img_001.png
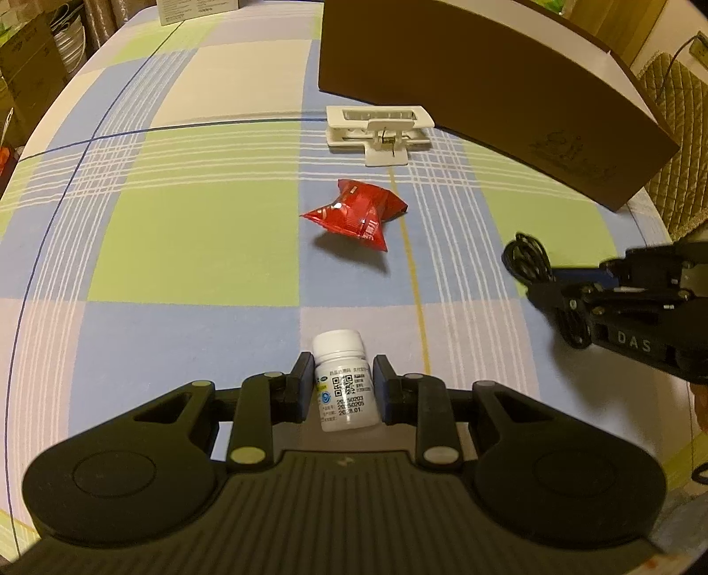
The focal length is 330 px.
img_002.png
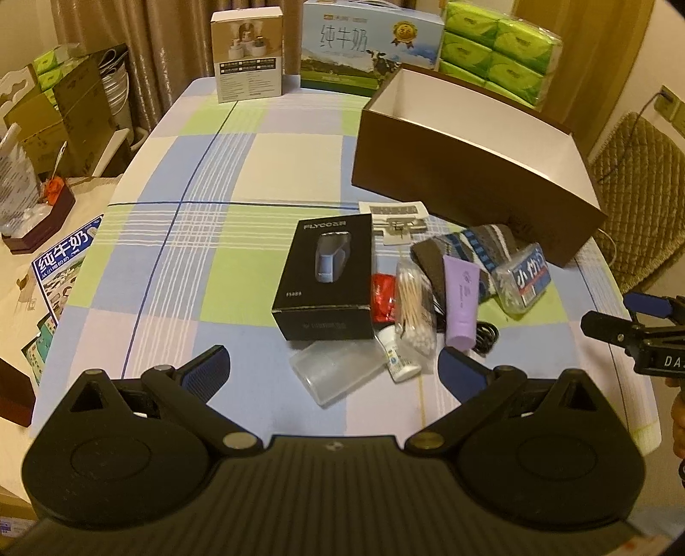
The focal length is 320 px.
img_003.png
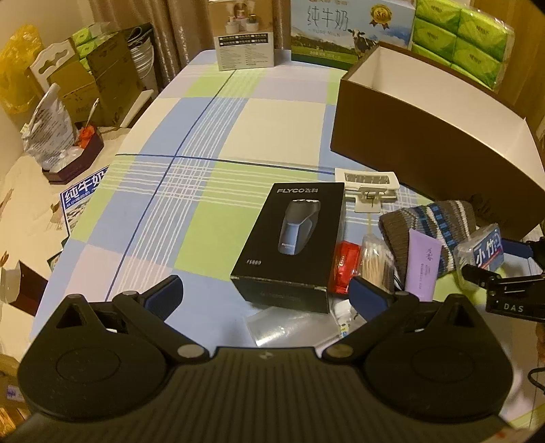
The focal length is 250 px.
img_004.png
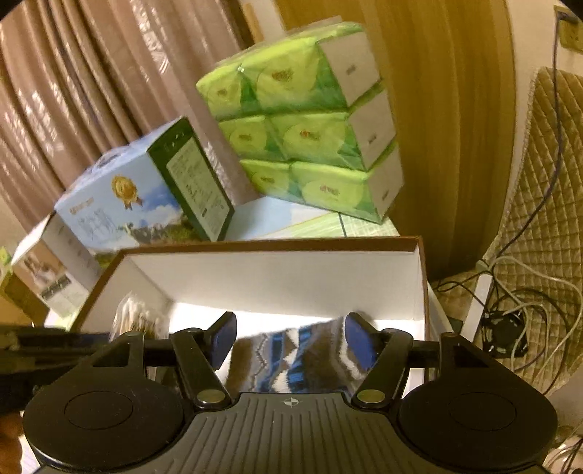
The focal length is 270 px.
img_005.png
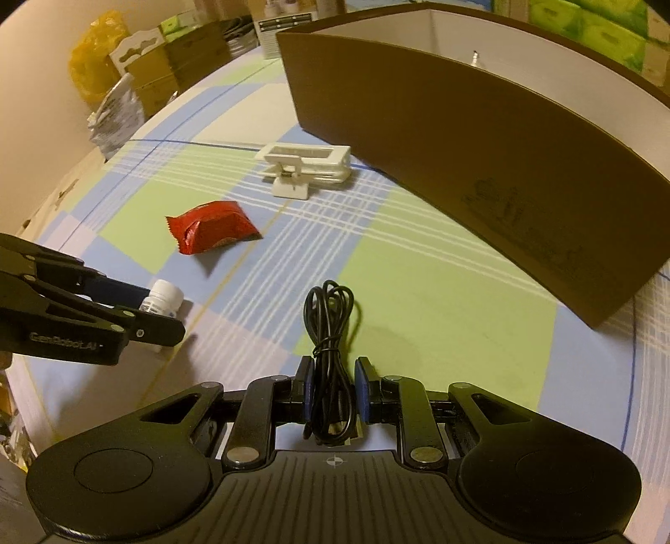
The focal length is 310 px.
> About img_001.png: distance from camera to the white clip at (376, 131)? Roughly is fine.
9 inches
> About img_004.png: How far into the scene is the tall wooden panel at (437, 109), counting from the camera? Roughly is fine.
16 inches
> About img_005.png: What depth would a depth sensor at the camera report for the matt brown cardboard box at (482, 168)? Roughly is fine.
6 inches
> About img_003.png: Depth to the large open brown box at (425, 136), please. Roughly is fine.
10 inches
